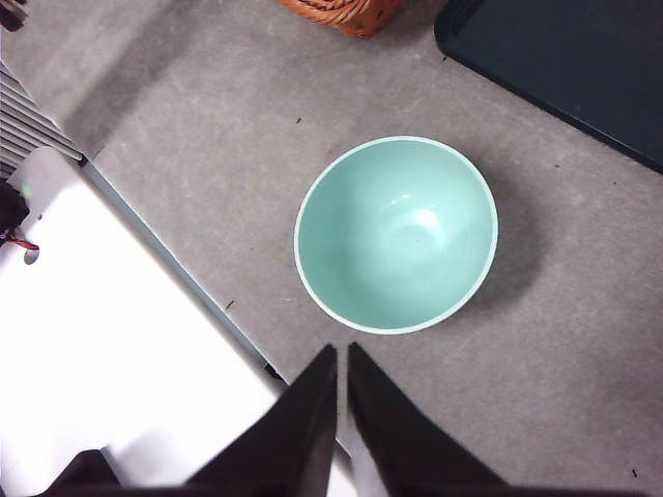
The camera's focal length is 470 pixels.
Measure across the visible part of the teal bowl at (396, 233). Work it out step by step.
True span ≈ 11.6 cm
Edges: (396, 138), (396, 332)
Span in pixels = 332 − 138 = 194 px
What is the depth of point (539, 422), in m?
0.265
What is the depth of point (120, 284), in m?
0.391
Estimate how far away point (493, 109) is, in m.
0.326
